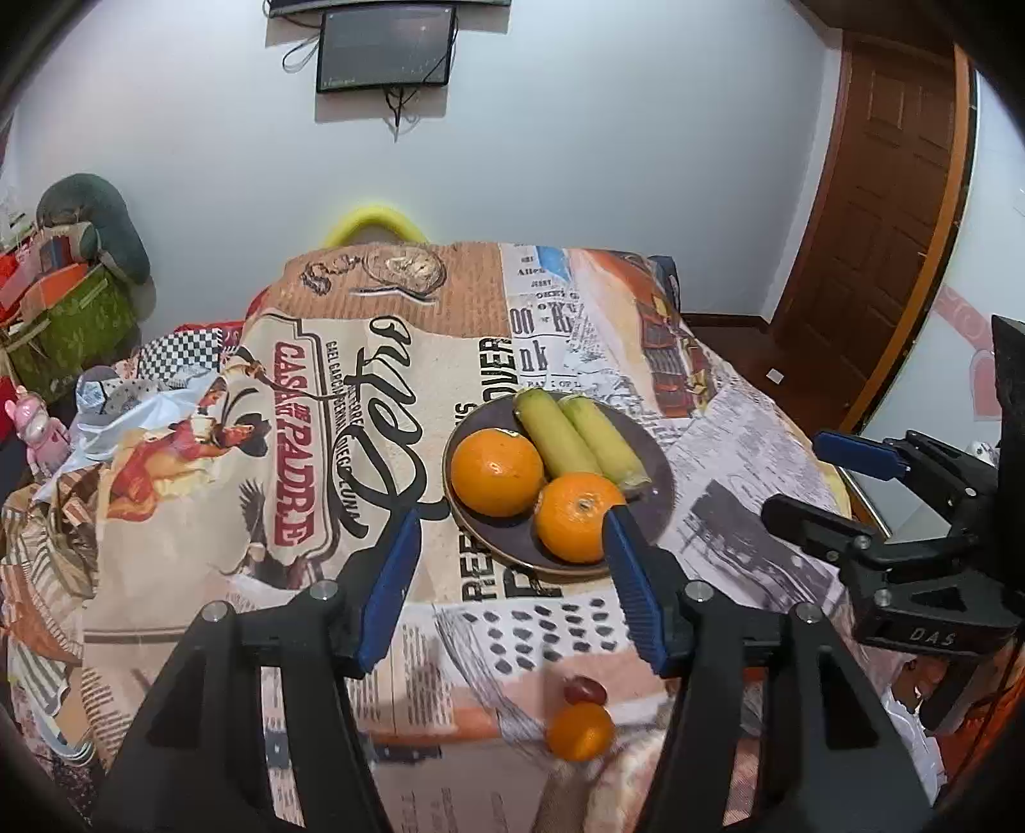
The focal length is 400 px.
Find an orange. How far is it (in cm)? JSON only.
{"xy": [496, 475], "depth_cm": 26.3}
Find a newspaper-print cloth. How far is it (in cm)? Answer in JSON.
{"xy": [321, 429], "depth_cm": 34.2}
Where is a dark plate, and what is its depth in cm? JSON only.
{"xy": [510, 539], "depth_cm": 27.4}
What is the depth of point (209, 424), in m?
0.264
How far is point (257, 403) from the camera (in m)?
0.323
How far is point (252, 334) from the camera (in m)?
0.361
